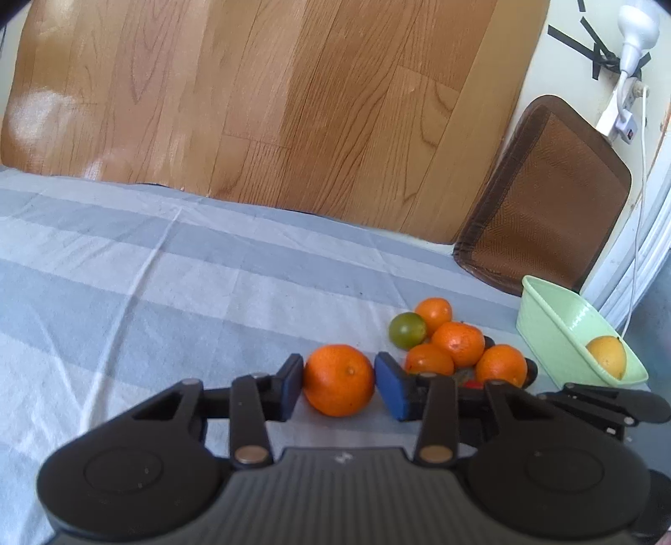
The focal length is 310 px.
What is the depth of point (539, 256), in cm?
48.3
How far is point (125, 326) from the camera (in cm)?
15.0
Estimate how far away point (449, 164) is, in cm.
38.3
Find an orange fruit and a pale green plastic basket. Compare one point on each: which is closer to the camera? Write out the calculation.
Orange fruit: at (339, 377), depth ≈ 14.1 cm
Pale green plastic basket: at (557, 322), depth ≈ 24.1 cm
Compare the depths: 14.1 < 24.1
Closer: orange fruit
